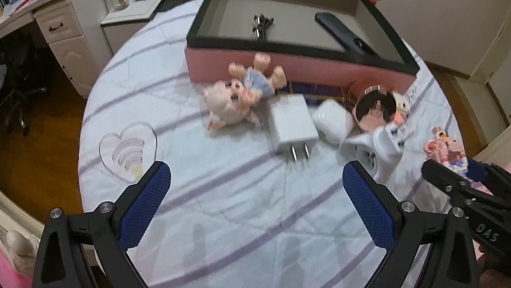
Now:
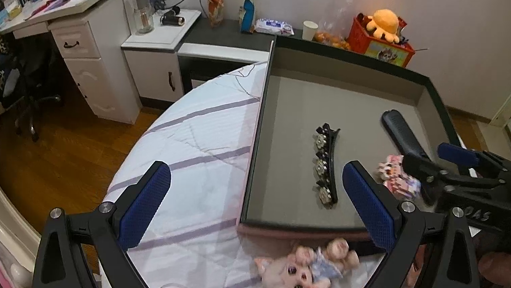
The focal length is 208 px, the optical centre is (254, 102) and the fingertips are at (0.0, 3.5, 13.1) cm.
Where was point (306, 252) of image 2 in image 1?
[237, 65]
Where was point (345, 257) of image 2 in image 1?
[270, 66]
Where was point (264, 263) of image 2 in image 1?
[209, 91]
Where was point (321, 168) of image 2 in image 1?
[256, 37]
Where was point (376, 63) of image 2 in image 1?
out of view
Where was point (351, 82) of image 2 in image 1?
out of view
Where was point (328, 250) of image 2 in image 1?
[254, 60]
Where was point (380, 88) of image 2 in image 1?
[318, 3]
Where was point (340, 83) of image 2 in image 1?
[282, 0]
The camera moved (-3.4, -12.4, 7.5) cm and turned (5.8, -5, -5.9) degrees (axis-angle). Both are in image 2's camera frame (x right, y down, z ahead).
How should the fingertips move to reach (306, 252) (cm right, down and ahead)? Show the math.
In image 1: (237, 65)
Lens distortion: too large to triangulate
Depth ≈ 12.0 cm
Right of the camera ≈ 3.8 cm
Down from the camera ≈ 10.9 cm
From the fingertips = (right, down, depth) - fingertips = (3.8, 10.9, 12.0) - (0.0, 3.5, 13.1) = (3.8, 7.4, -1.1) cm
Would closing now pinch that exact spot? no
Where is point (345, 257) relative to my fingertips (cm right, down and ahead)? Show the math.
In image 1: (270, 66)
Lens distortion: too large to triangulate
Depth ≈ 11.3 cm
Right of the camera ≈ 6.8 cm
Down from the camera ≈ 11.6 cm
From the fingertips = (right, down, depth) - fingertips = (6.8, 11.6, 11.3) - (0.0, 3.5, 13.1) = (6.8, 8.1, -1.8) cm
Would closing now pinch that exact spot? no
